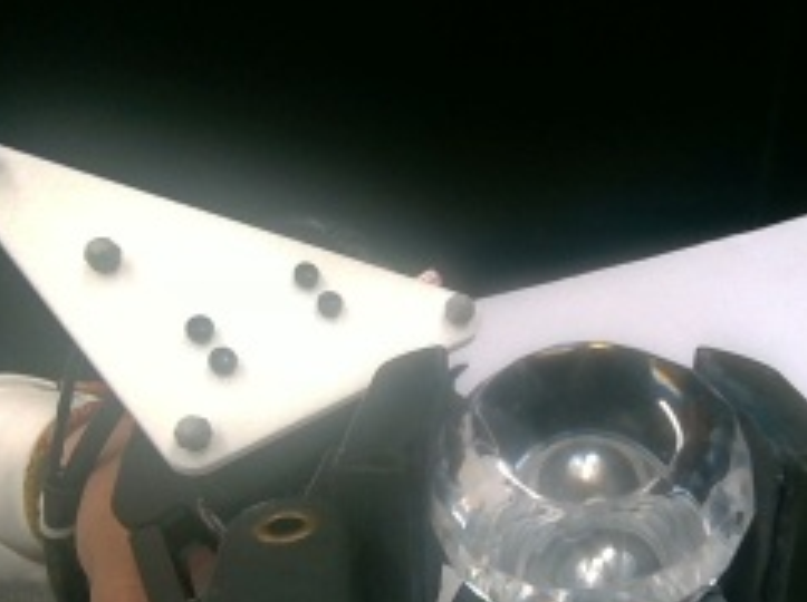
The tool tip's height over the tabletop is 18 cm.
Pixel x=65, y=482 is 11 cm above the tabletop.
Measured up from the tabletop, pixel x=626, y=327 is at 0 cm.
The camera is 26 cm above the tabletop.
